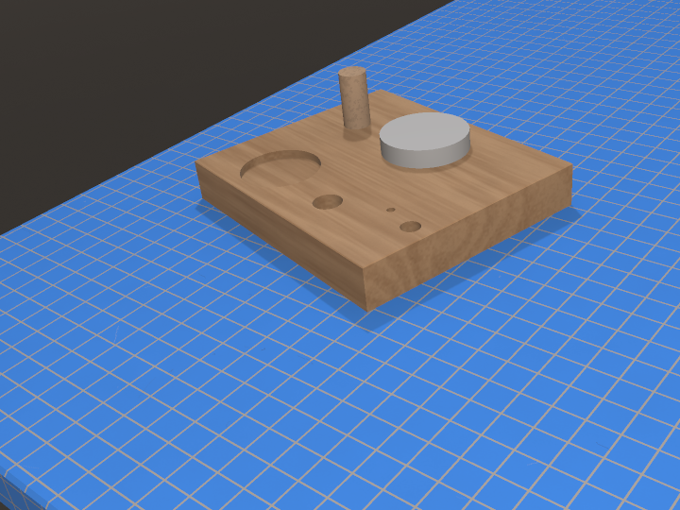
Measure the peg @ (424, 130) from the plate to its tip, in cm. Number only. 1.1
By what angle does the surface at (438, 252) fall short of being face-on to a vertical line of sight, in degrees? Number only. 90
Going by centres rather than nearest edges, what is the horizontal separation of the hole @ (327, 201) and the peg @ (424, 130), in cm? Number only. 8.0
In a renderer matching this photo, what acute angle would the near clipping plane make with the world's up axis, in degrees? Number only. 32
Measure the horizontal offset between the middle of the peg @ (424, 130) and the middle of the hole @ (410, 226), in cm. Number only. 9.1
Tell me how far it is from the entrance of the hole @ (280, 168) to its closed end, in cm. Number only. 0.5
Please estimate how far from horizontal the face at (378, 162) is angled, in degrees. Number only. 0
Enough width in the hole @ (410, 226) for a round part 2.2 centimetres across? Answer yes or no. No.
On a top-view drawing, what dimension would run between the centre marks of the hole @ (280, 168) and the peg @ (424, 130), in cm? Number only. 8.6
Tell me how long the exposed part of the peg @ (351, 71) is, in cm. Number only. 3.5
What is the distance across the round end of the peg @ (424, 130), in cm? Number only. 5.3
